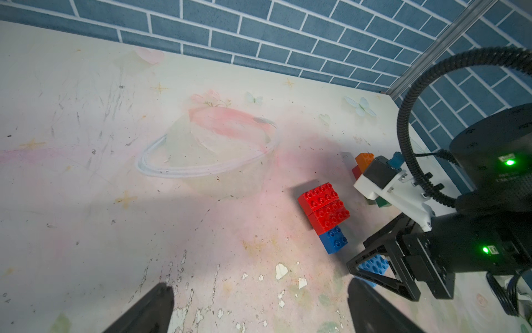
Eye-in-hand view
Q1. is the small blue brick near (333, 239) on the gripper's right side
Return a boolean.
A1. true

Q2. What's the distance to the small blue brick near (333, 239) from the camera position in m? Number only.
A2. 0.291

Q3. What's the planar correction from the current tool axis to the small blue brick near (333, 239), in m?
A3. 0.114 to the right, then 0.124 down

